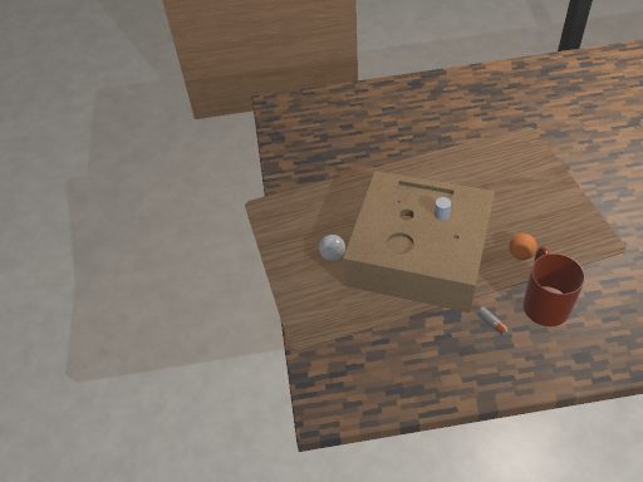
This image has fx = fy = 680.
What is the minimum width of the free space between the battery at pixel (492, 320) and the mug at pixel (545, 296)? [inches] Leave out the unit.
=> 1.6
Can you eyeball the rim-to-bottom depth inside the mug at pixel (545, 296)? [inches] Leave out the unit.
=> 3.1
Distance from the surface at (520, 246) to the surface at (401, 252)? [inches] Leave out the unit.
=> 7.6
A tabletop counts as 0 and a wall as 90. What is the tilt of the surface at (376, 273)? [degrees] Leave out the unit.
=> 90
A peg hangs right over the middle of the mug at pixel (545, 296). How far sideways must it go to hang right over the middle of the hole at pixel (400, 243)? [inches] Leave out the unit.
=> 9.1
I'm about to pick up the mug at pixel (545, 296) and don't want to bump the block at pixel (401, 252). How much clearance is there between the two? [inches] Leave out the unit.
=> 2.9
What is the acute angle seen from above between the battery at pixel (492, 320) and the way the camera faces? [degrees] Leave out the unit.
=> 34
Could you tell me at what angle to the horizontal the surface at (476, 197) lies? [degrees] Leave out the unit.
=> 0
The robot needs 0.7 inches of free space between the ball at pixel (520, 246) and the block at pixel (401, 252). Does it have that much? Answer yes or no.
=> yes
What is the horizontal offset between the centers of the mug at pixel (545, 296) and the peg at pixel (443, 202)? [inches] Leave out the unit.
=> 7.8
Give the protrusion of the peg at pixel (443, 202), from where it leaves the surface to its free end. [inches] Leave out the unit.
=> 1.1
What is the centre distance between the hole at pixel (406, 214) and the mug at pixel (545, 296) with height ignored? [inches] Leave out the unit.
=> 9.6
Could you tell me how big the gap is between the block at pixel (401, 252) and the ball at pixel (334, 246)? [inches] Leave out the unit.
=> 0.6
